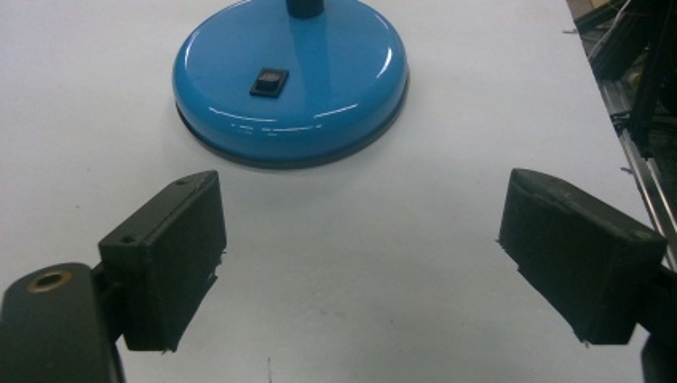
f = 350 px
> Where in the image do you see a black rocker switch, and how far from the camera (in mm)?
[269, 82], 179mm
